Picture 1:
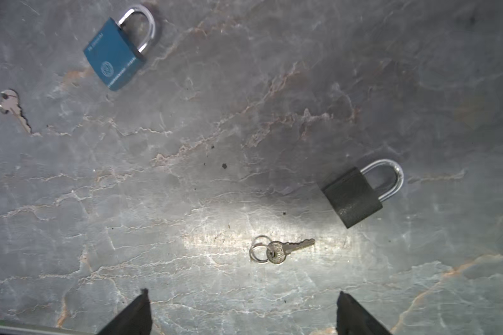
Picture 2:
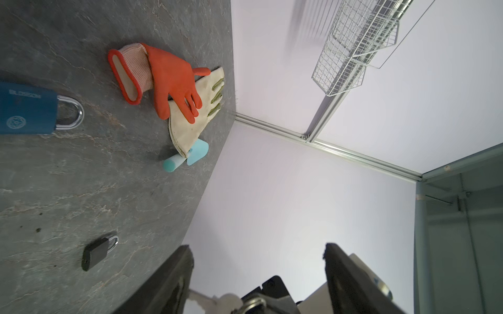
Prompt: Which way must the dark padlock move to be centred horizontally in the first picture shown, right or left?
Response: Left

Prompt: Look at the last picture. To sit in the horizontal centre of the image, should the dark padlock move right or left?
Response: Right

